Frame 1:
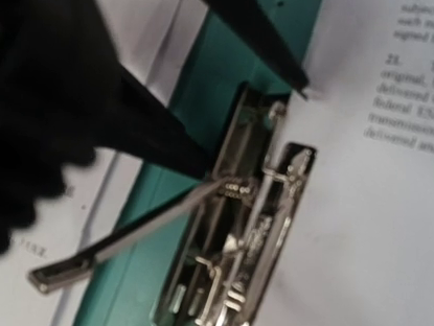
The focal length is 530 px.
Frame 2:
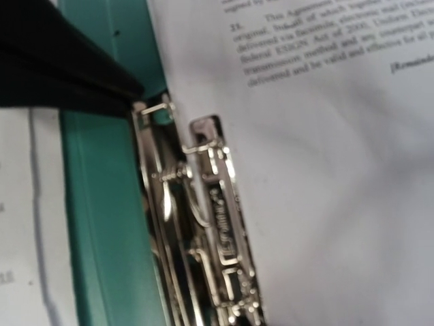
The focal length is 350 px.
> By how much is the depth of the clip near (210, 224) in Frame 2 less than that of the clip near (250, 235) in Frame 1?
54 mm
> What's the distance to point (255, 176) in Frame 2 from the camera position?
About 100 mm
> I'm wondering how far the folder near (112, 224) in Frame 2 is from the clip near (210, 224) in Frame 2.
About 36 mm
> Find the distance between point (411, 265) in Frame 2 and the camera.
About 87 mm
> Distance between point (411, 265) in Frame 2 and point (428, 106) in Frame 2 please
About 46 mm
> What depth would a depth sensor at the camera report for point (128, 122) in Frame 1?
About 144 mm
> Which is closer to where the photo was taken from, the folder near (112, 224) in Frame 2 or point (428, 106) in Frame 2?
Point (428, 106) in Frame 2
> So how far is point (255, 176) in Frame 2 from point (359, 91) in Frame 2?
About 41 mm
